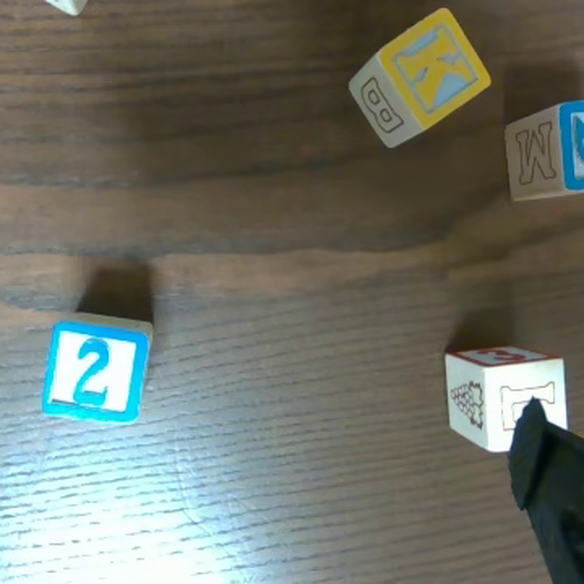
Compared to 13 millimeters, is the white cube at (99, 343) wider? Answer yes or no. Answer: Yes
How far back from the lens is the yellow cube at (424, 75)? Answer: 17.1 centimeters
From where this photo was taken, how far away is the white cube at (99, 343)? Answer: 16.3 centimeters
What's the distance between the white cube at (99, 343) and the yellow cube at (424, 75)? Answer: 13.5 centimeters
